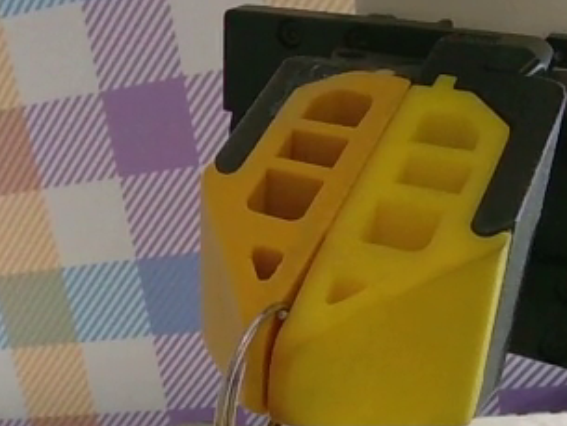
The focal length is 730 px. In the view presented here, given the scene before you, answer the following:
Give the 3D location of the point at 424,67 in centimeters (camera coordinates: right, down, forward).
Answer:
(2.5, -2.6, 13.7)

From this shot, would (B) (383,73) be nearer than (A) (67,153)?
Yes

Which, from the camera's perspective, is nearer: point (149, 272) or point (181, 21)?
point (181, 21)

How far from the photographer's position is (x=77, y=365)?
0.805m

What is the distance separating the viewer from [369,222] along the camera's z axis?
11.0cm

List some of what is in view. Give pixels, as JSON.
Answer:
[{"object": "keyring", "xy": [229, 413]}]

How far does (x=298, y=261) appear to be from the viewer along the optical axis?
0.342 ft

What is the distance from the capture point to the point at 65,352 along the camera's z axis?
2.634 ft

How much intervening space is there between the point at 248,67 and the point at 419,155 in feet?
0.203

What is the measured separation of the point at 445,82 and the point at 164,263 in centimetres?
65.2

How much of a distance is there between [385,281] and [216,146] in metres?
0.637

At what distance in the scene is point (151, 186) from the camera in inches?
29.40

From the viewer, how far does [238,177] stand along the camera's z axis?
11.9 cm

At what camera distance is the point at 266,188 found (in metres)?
0.120

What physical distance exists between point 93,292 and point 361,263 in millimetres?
718

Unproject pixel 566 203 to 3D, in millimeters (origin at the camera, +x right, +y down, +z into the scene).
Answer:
(58, -2, 156)

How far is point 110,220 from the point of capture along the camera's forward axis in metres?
0.762

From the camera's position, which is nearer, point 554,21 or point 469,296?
point 469,296
